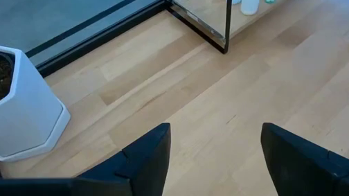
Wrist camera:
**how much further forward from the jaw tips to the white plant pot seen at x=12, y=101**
Around 15.6 cm to go.

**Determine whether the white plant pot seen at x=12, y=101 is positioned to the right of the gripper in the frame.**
no

